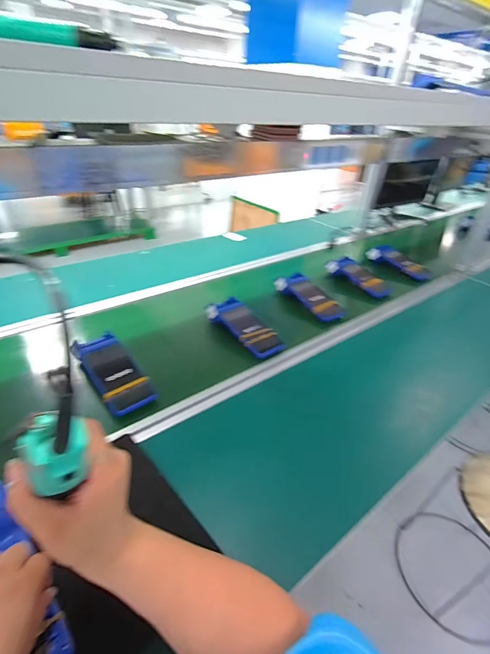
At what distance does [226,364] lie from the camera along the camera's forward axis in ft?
2.541

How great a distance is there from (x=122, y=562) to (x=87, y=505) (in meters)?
0.069

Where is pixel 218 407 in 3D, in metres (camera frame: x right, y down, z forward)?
(-0.049, 0.150, 0.623)

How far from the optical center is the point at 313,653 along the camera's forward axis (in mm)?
284

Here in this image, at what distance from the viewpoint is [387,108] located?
3.778 feet

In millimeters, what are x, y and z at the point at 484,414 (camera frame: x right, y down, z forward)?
(1150, 421, 1602)

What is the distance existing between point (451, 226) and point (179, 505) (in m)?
2.292

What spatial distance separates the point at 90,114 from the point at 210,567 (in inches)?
44.98

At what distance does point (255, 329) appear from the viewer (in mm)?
788

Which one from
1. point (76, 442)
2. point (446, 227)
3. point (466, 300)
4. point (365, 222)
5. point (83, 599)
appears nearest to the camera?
point (76, 442)

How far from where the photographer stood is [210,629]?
28.3 cm

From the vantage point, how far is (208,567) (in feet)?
0.997

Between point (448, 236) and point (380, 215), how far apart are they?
2.716 ft

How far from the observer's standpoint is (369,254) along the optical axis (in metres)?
1.236

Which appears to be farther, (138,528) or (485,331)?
(485,331)

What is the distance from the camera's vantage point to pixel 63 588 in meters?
0.365

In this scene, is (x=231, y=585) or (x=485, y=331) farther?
(x=485, y=331)

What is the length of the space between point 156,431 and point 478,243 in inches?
46.34

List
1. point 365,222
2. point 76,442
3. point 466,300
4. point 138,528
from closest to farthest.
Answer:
point 76,442, point 138,528, point 466,300, point 365,222

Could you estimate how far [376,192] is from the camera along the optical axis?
139.3cm

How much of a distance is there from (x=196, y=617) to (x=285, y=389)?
437 mm

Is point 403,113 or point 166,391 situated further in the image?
point 403,113

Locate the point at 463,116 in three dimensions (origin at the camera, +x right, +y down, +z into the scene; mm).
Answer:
(677, -651, 1034)
